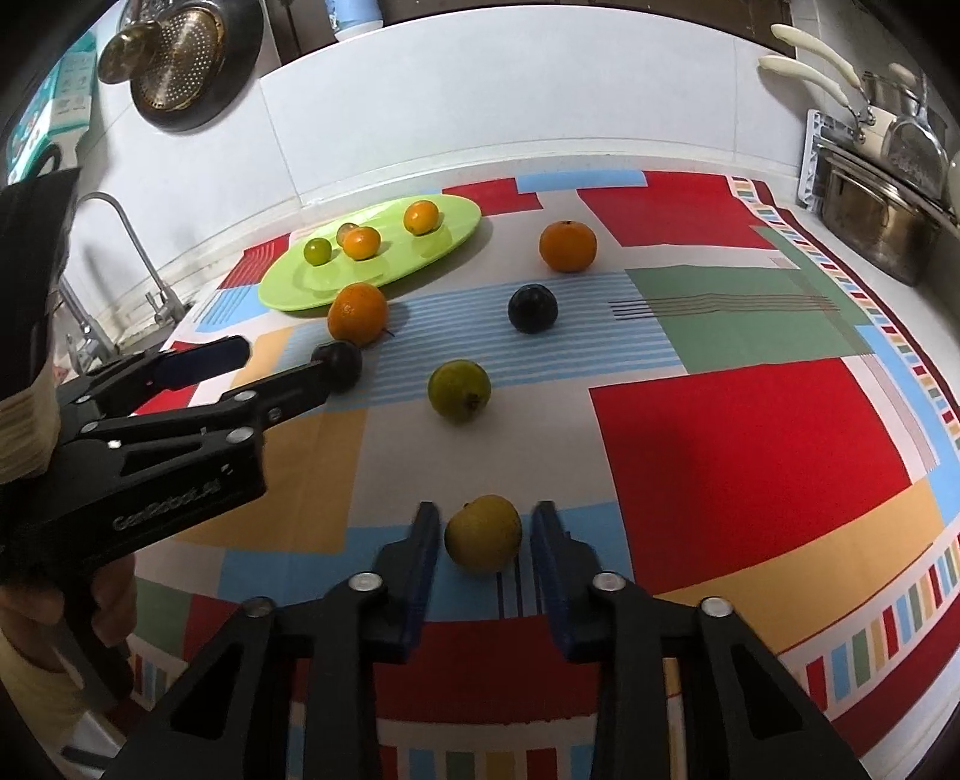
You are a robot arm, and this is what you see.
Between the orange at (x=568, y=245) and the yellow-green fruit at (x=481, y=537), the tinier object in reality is the yellow-green fruit.
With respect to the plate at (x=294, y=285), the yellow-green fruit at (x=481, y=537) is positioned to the right in the frame.
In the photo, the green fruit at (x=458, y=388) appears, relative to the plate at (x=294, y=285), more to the right.
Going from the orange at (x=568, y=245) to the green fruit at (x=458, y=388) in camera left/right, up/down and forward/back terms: 6.7 centimetres to the left, 10.2 centimetres down and 6.8 centimetres back.
